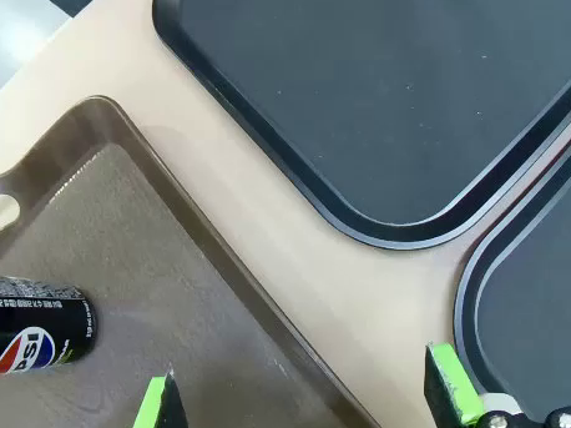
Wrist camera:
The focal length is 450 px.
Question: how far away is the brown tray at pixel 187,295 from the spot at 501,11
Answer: ~0.266 m.

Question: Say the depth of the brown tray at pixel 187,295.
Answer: ~0.249 m.

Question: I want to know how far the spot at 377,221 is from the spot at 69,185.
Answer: ~0.195 m.

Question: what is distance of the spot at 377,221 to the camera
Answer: ~0.242 m.

